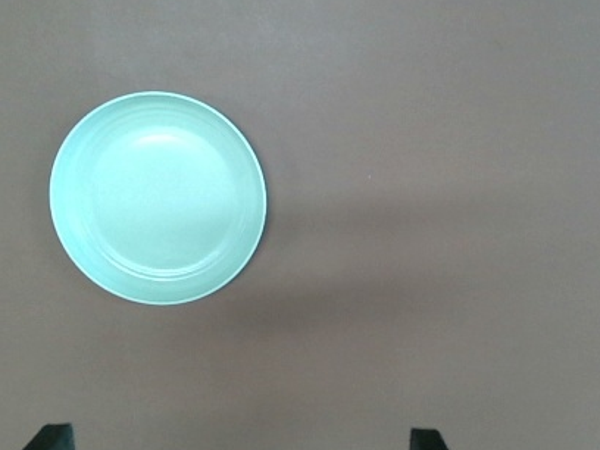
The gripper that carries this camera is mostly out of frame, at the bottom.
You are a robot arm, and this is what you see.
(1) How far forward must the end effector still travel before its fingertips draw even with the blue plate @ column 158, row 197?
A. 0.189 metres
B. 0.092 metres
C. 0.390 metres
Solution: C.
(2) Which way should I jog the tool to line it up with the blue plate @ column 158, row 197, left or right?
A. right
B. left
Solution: B.
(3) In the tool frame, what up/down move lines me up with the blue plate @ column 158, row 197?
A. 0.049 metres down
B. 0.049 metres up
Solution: B.
